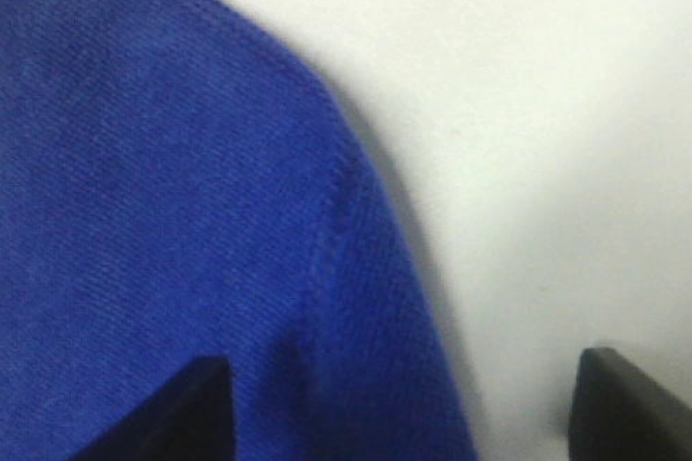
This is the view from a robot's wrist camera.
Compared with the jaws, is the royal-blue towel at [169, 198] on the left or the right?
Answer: left
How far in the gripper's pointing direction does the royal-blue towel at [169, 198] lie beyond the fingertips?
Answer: about 2.9 cm
